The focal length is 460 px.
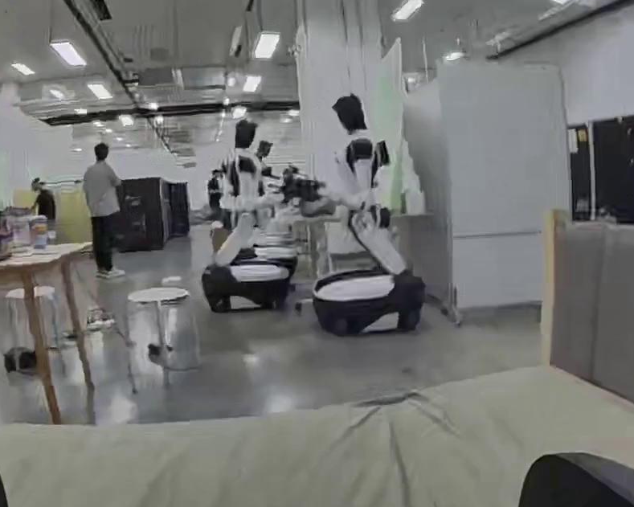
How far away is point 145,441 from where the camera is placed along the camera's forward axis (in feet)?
2.543

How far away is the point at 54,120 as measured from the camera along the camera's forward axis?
289.67 inches

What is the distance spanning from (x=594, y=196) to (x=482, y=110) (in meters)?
1.902

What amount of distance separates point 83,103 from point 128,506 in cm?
843.2

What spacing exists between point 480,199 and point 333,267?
4.371 feet

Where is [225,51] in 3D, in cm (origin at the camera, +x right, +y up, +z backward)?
(-168.7, 385.0, -800.2)

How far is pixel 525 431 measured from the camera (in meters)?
0.750

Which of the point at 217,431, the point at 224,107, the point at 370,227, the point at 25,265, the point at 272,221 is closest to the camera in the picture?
the point at 217,431

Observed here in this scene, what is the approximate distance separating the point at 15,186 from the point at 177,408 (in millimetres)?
6509

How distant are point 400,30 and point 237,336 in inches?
241.76

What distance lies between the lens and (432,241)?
11.060 feet

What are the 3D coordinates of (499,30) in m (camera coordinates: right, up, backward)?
(3.419, 3.978, -7.331)

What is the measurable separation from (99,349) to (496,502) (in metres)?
2.750

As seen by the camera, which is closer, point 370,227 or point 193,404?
point 193,404

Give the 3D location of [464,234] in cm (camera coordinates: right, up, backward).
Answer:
(99.9, 12.4, -301.3)

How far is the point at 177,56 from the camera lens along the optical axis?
7.815 meters

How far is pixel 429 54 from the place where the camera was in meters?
7.331

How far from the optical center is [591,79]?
247.09 inches

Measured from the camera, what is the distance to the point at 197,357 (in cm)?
252.0

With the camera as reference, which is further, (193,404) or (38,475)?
(193,404)

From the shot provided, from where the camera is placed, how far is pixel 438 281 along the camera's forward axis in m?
3.303

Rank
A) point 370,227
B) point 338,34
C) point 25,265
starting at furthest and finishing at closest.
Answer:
point 338,34, point 370,227, point 25,265

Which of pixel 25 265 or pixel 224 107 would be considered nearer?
pixel 25 265
